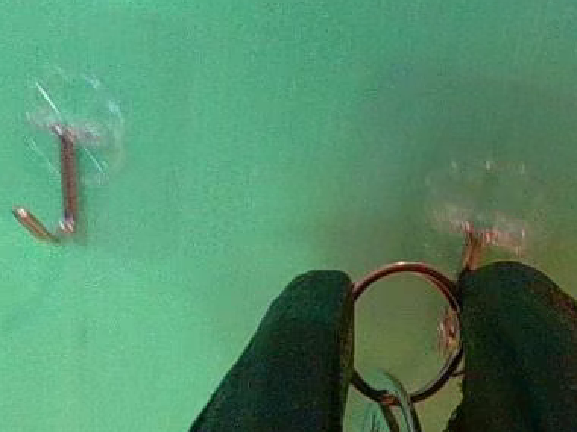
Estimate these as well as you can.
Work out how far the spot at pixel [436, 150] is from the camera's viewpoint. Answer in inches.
4.2 inches, roughly.
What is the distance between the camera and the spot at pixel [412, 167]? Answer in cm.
That's 11.0 centimeters.
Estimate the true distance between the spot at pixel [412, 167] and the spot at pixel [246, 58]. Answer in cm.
About 3.6 centimeters.
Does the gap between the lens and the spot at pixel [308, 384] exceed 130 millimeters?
no
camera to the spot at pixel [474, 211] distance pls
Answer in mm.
Close to 108 millimeters.
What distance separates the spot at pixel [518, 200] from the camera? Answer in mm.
I'd estimate 106 millimeters.
